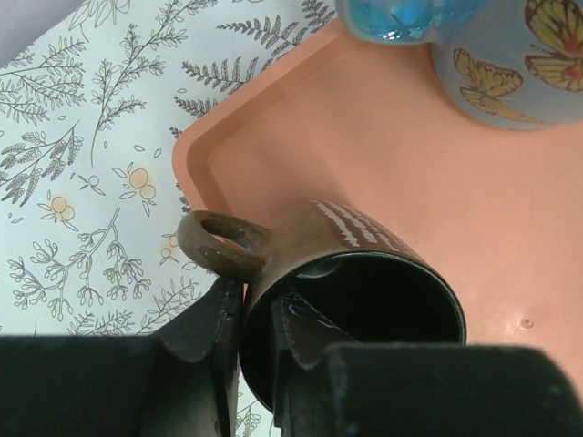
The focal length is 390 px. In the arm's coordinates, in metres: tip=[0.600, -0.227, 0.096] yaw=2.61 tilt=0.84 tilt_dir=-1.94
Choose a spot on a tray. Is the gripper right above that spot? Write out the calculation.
Tray: pixel (515, 205)
Where the gripper would land: (279, 248)
Gap right in the picture ≈ 0.117 m
Gap up in the picture ≈ 0.026 m
Picture right, in the arm's axes = (cos(yaw), sin(yaw)) = (cos(2.61), sin(2.61)) = (-0.862, 0.507)
Picture up, in the arm's axes = (-sin(yaw), cos(yaw)) = (-0.507, -0.862)
Move = gap right × picture right + gap up × picture up = 0.117 × (-0.862, 0.507) + 0.026 × (-0.507, -0.862) = (-0.114, 0.037) m
Target = tip + move = (0.600, -0.227) + (-0.114, 0.037) = (0.486, -0.190) m
Distance to move = √((-0.114)² + 0.037²) = 0.120 m
Lined up (within 0.02 m)? 0.120 ≥ 0.02, so no
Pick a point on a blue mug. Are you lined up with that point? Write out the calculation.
Blue mug: pixel (538, 59)
Where the gripper would land: (279, 248)
Gap right in the picture ≈ 0.085 m
Gap up in the picture ≈ 0.066 m
Picture right, in the arm's axes = (cos(yaw), sin(yaw)) = (cos(2.61), sin(2.61)) = (-0.862, 0.507)
Picture up, in the arm's axes = (-sin(yaw), cos(yaw)) = (-0.507, -0.862)
Move = gap right × picture right + gap up × picture up = 0.085 × (-0.862, 0.507) + 0.066 × (-0.507, -0.862) = (-0.107, -0.014) m
Target = tip + move = (0.600, -0.227) + (-0.107, -0.014) = (0.493, -0.241) m
Distance to move = √((-0.107)² + (-0.014)²) = 0.108 m
Lined up (within 0.02 m)? 0.108 ≥ 0.02, so no
